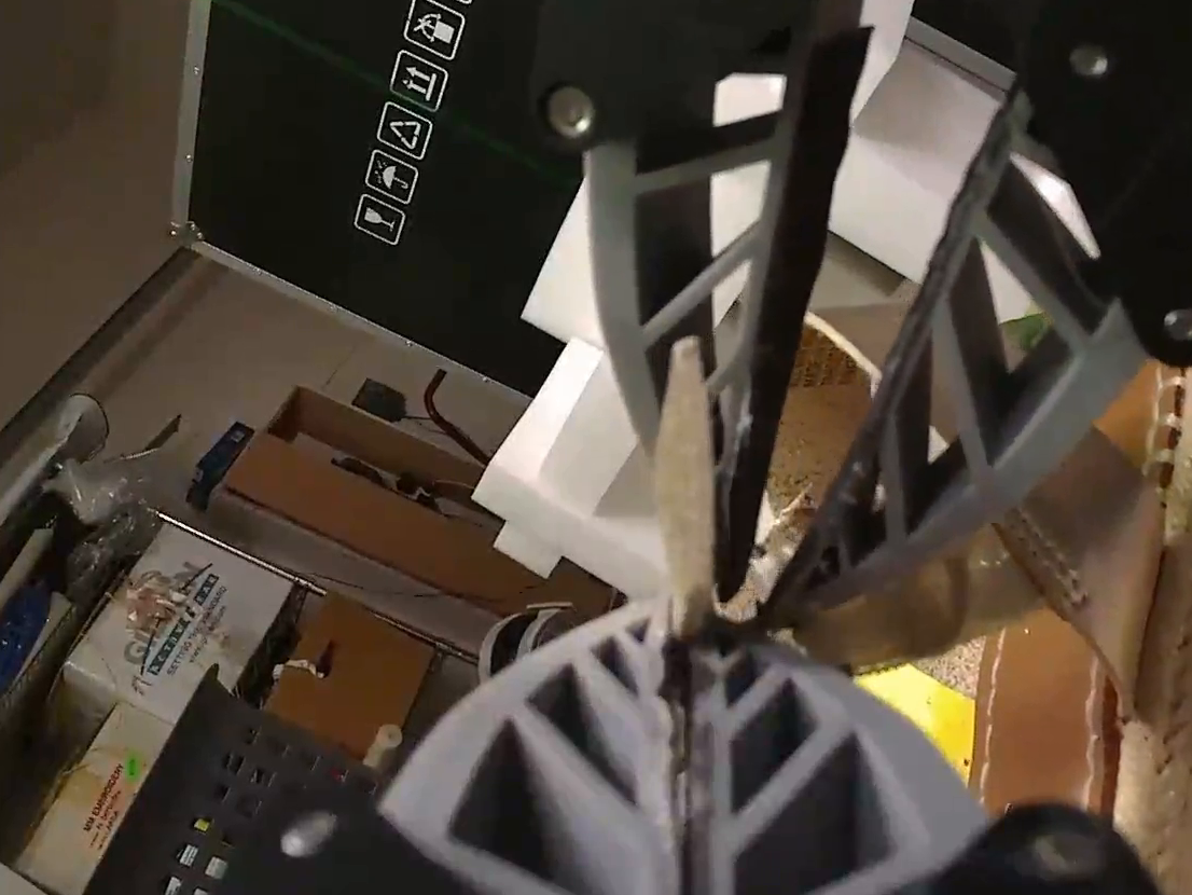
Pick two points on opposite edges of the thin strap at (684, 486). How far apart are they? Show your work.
Real size: about 3.4 cm
Opposite edges: (679, 344), (691, 634)
Size in pixels = sqrt((691 - 679)^2 + (634 - 344)^2) = 290 px
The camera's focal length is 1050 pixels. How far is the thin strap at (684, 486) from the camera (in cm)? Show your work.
Depth = focal length * real size / size in pixels = 1050 * 3.4 / 290 = 12.3 cm
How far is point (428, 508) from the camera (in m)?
3.155
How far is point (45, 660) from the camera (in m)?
2.046
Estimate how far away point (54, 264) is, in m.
3.092
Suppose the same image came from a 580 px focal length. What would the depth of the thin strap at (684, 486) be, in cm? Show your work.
Depth = focal length * real size / size in pixels = 580 * 3.4 / 290 = 6.8 cm
